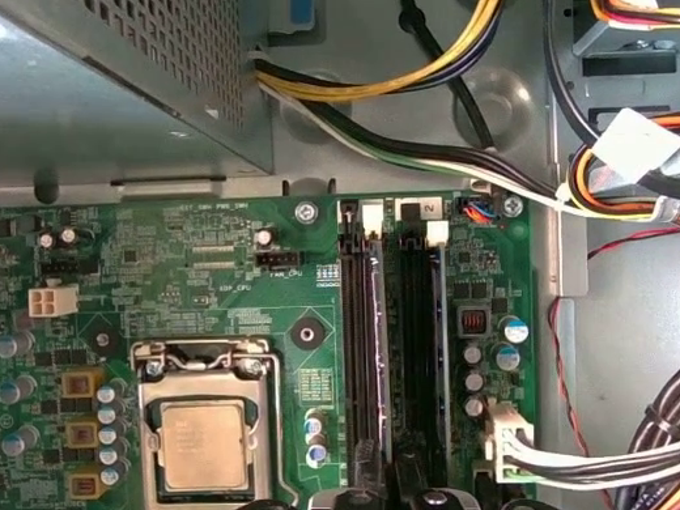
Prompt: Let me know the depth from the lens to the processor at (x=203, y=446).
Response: about 186 mm

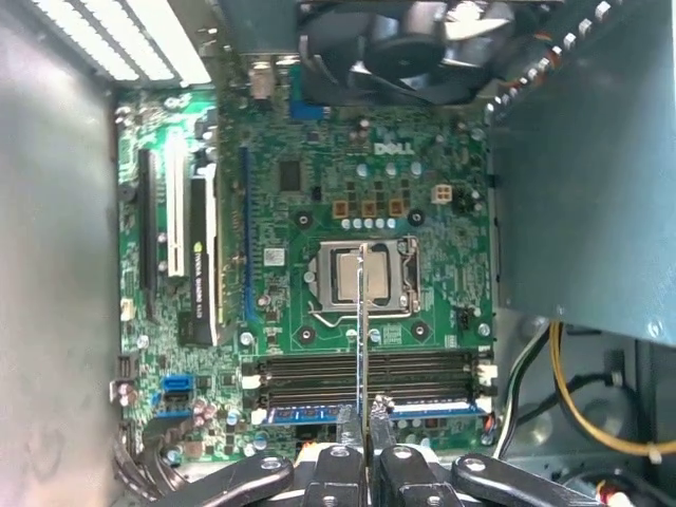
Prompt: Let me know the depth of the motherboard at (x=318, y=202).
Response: about 275 mm

